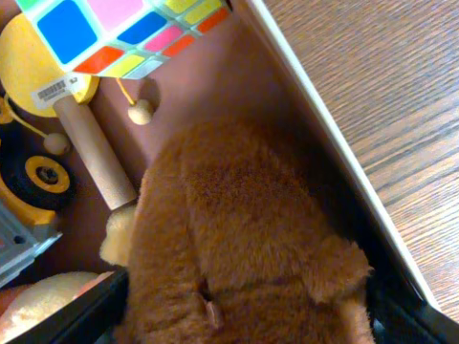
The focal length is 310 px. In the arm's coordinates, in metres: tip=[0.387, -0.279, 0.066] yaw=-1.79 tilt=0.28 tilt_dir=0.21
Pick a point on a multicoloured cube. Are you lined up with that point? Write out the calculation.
Multicoloured cube: at (112, 38)
Going straight down, the gripper lands at: (245, 282)
Gap right in the picture ≈ -0.045 m
Gap up in the picture ≈ 0.074 m
Picture right, in the arm's axes = (cos(yaw), sin(yaw)) = (cos(-1.79), sin(-1.79)) = (-0.217, -0.976)
Picture up, in the arm's axes = (-sin(yaw), cos(yaw)) = (0.976, -0.217)
Move = gap right * picture right + gap up * picture up = -0.045 * (-0.217, -0.976) + 0.074 * (0.976, -0.217) = (0.082, 0.028) m
Goal = tip + move = (0.387, -0.279) + (0.082, 0.028) = (0.469, -0.251) m
Length of the move = sqrt(0.082^2 + 0.028^2) = 0.087 m
Lined up (within 0.02 m)? 0.087 >= 0.02, so no
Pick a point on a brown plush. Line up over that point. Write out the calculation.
Brown plush: at (249, 275)
Going straight down, the gripper lands at: (245, 282)
Gap right in the picture ≈ 0.003 m
Gap up in the picture ≈ 0.012 m
Picture right, in the arm's axes = (cos(yaw), sin(yaw)) = (cos(-1.79), sin(-1.79)) = (-0.217, -0.976)
Picture up, in the arm's axes = (-sin(yaw), cos(yaw)) = (0.976, -0.217)
Move = gap right * picture right + gap up * picture up = 0.003 * (-0.217, -0.976) + 0.012 * (0.976, -0.217) = (0.011, -0.006) m
Goal = tip + move = (0.387, -0.279) + (0.011, -0.006) = (0.398, -0.285) m
Length of the move = sqrt(0.011^2 + (-0.006)^2) = 0.013 m
Already lined up (within 0.02 m)? 0.013 < 0.02, so yes
